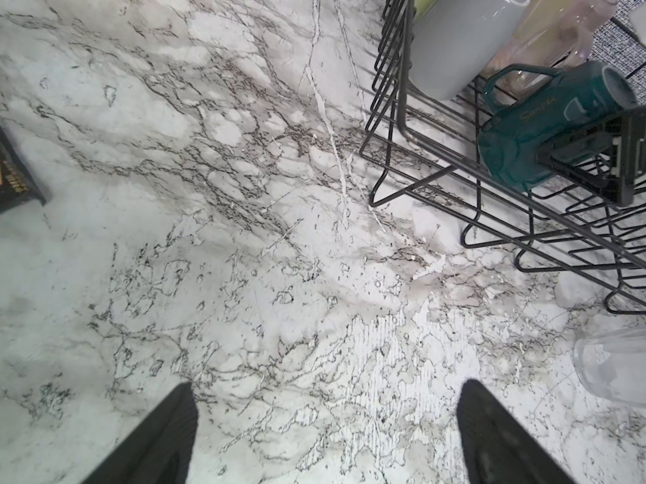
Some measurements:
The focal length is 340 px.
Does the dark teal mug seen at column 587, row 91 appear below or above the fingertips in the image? above
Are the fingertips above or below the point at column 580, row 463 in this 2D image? above
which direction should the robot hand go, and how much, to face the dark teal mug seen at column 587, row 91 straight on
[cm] right: 22.4 centimetres, up: 3.8 centimetres
